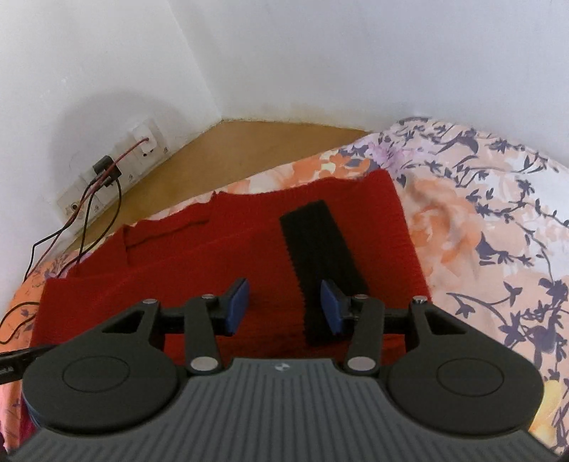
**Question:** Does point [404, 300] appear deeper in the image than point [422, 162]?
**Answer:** No.

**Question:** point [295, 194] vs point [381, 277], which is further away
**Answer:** Point [295, 194].

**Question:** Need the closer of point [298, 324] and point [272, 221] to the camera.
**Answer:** Point [298, 324].

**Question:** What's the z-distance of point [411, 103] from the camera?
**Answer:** 280 millimeters.

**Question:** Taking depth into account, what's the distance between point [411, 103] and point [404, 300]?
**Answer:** 253 millimeters.

